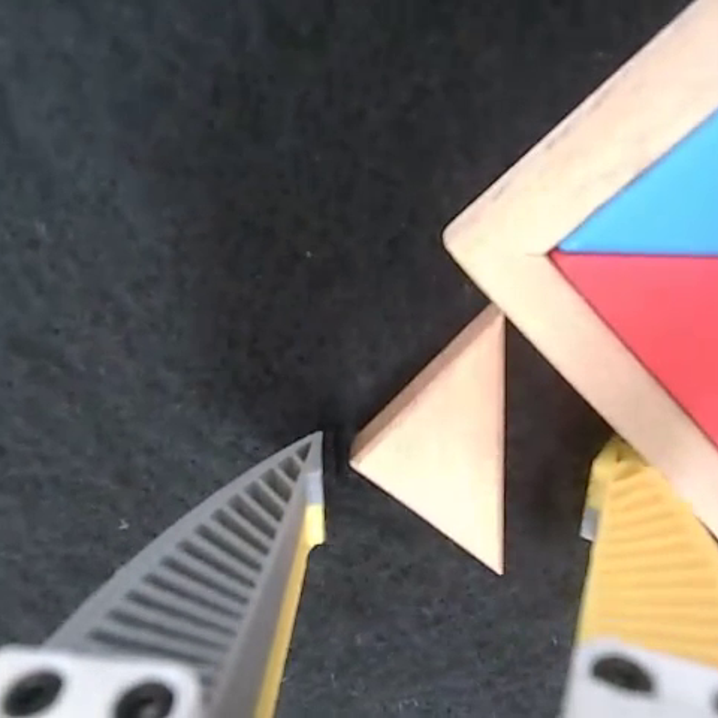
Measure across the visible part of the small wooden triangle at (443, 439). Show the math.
Physical span ~ 2.4 cm
Endpoints: (355, 439), (503, 439)
Span in pixels = 503 - 355 = 148 px
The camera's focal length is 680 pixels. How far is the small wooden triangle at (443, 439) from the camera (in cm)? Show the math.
Distance = focal length * physical span / span in pixels = 680 * 2.4 / 148 = 11.0 cm
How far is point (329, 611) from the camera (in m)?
0.129
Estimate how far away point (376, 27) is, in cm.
8.7
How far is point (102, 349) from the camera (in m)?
0.107
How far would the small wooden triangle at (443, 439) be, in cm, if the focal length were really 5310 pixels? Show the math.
Distance = focal length * physical span / span in pixels = 5310 * 2.4 / 148 = 86.1 cm
